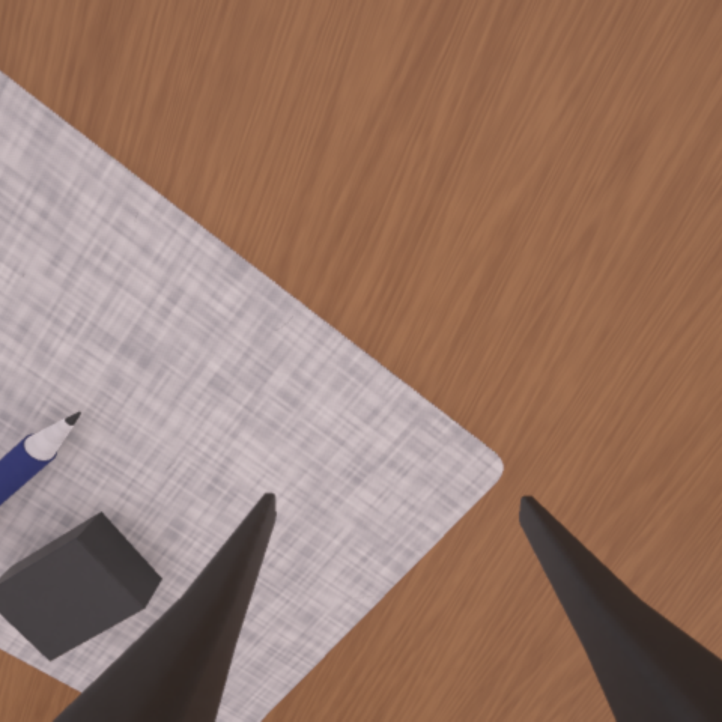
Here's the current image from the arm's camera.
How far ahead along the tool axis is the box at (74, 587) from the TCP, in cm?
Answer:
8.3 centimeters ahead.
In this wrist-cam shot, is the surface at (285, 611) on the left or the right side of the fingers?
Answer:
Left, I think.
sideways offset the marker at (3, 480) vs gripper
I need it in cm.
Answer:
That's 19.7 centimeters to the left.
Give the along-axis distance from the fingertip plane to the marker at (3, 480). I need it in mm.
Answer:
89 millimeters from the fingertips.
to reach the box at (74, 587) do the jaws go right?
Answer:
No
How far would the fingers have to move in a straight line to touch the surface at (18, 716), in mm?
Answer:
My estimate: 355 millimeters.
